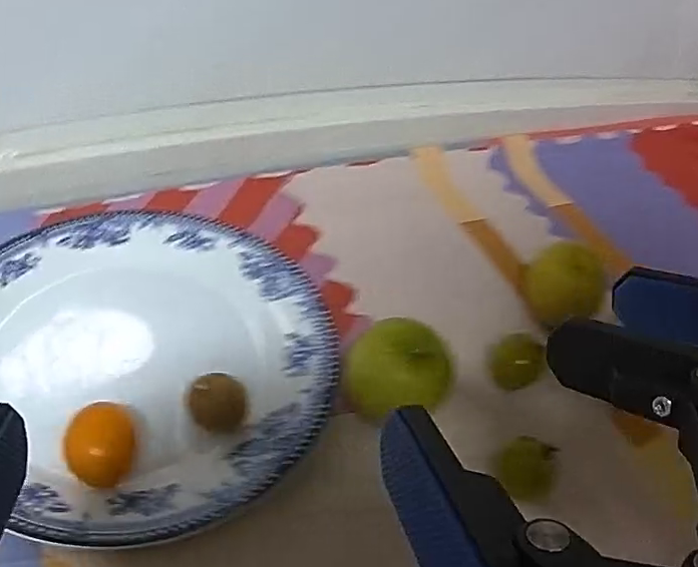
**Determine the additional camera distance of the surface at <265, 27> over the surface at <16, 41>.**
6.4 centimeters behind.

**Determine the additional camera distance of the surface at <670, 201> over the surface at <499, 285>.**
10.8 centimeters behind.

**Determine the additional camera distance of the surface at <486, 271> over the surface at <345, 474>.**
12.1 centimeters behind.

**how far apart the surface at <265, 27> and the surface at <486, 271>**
Straight line: 20.8 centimeters.

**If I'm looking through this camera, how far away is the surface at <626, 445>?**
Roughly 29.4 centimeters from the viewpoint.

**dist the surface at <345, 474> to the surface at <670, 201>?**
About 39.0 centimeters.

